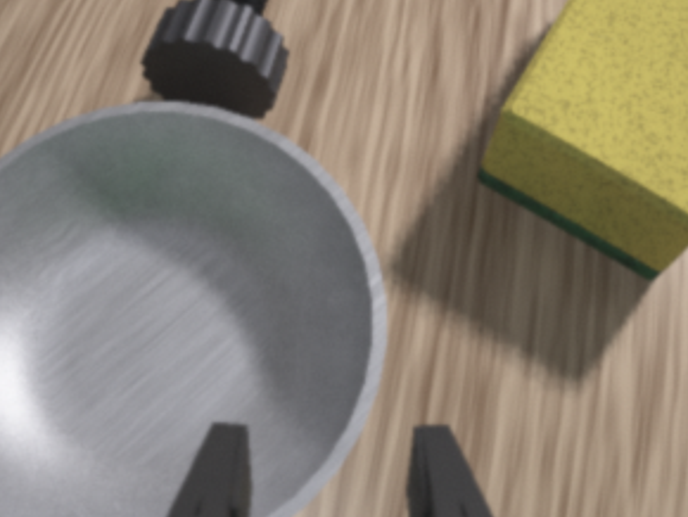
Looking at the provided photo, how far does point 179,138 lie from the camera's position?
0.185 m

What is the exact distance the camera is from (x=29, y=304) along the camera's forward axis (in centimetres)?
18.1

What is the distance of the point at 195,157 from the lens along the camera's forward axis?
18.7 centimetres

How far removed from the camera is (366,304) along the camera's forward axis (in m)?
0.164

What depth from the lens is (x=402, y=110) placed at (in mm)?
216

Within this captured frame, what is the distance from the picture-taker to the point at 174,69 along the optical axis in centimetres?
19.1

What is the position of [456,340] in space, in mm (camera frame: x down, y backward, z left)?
(21, -189, -29)

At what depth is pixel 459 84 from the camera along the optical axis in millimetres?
221

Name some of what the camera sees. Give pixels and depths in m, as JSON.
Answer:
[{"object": "sponge", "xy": [632, 105], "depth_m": 0.179}, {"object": "bolt", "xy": [224, 34], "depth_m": 0.180}, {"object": "bowl", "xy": [141, 328], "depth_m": 0.183}]

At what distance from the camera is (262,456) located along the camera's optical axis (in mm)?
166
